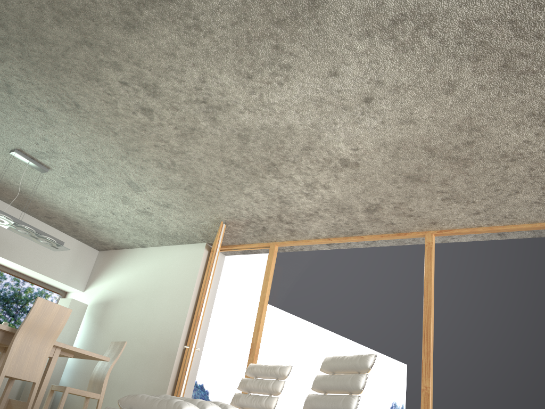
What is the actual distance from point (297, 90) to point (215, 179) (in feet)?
5.36

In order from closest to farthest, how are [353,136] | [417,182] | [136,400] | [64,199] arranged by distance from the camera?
[136,400] < [353,136] < [417,182] < [64,199]

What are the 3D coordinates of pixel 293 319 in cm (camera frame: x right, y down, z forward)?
(23, 140, 513)

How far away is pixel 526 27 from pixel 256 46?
1535 millimetres

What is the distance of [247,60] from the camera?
3127mm

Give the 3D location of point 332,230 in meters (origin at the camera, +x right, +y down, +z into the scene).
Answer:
(0.66, 0.44, 5.19)

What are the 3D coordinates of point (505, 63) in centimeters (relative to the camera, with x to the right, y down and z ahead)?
(137, -74, 277)

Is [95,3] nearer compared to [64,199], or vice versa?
[95,3]

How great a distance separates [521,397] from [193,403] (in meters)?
2.70

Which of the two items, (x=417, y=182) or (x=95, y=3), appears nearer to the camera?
(x=95, y=3)

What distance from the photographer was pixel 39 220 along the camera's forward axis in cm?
660

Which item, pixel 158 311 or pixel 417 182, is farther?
pixel 158 311

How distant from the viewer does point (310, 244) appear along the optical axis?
18.1 ft

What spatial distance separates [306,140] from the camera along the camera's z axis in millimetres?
3793

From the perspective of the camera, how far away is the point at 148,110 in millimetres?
3822

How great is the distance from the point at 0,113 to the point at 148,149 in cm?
136

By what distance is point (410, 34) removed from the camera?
8.88ft

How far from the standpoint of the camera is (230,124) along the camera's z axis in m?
3.80

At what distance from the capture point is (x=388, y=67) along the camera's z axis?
9.70 ft

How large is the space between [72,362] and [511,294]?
217 inches

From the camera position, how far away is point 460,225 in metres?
4.58

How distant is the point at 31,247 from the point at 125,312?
5.19 ft

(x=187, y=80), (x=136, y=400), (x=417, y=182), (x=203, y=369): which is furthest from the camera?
(x=203, y=369)
